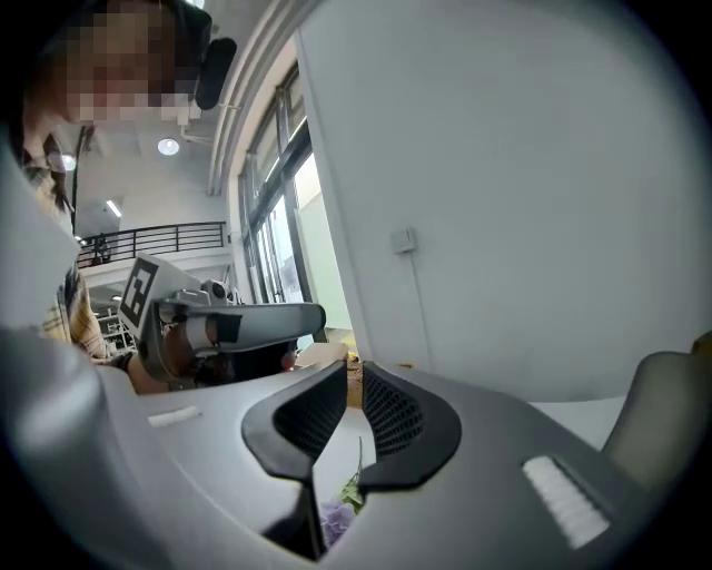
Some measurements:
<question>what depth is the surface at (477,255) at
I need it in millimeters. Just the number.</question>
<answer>432</answer>
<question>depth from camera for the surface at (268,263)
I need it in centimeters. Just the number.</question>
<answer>238.2</answer>
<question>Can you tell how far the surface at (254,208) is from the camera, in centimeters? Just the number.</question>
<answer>245.4</answer>
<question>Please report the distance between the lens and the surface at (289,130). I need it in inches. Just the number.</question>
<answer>65.9</answer>
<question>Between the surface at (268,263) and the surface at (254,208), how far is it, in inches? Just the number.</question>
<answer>40.2</answer>
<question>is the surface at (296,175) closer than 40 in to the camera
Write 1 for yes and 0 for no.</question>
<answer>0</answer>
